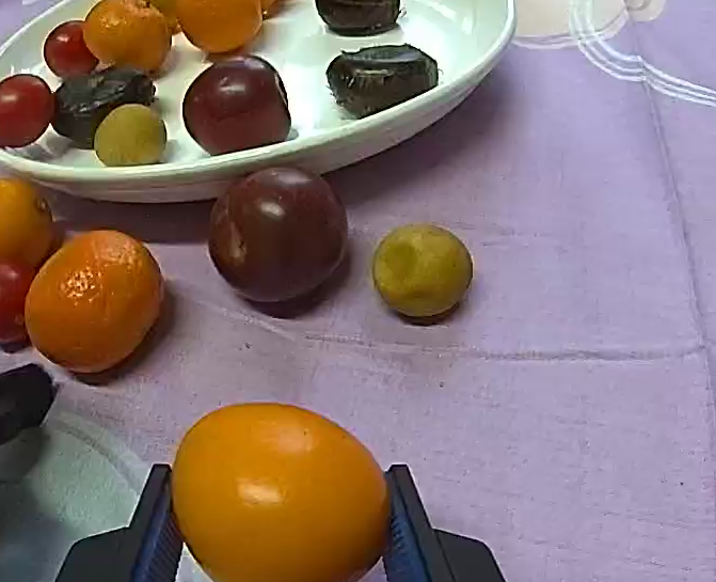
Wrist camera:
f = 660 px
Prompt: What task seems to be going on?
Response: A gripper is picking up small fruits, perhaps to sort them or put them on the plate.

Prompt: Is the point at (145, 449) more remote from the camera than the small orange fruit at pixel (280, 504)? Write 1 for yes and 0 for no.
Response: 1

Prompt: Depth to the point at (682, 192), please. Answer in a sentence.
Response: It's about 22 centimeters away.

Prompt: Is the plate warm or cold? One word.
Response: Unknown

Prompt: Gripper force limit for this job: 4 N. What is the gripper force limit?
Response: 4 N

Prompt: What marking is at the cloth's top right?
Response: Curved white parallel lines

